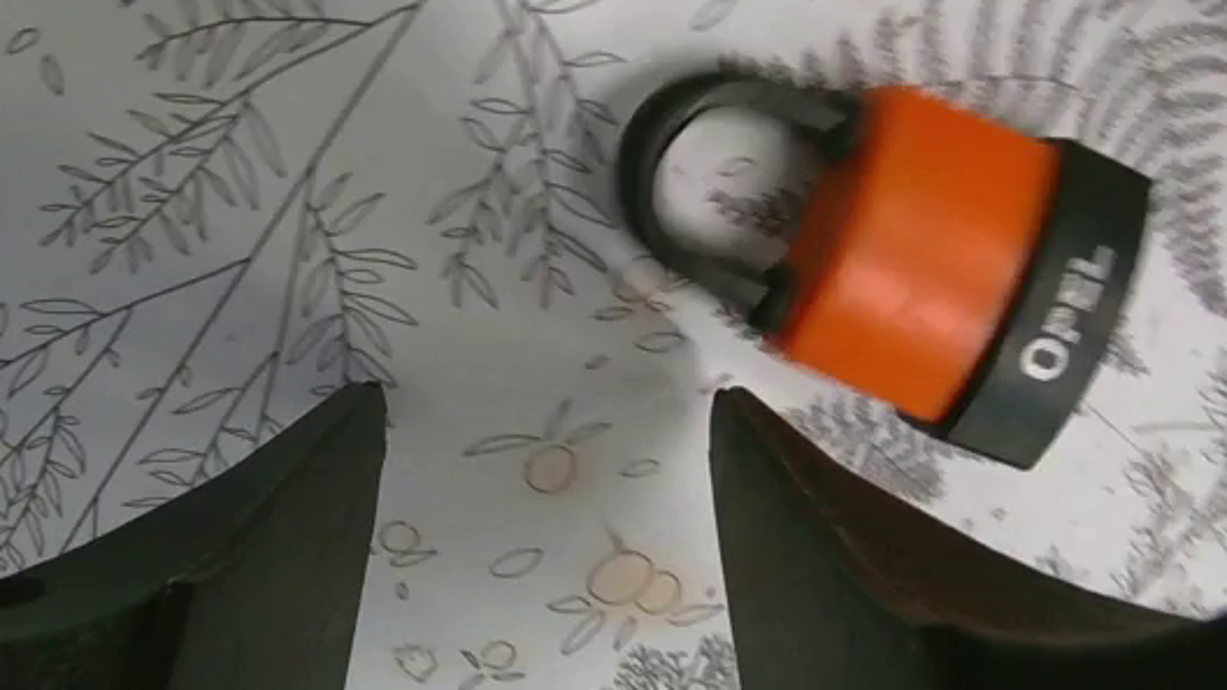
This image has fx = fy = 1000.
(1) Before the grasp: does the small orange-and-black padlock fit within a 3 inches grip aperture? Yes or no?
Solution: Yes.
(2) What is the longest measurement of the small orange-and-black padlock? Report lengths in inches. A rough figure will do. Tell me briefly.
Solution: around 3 inches
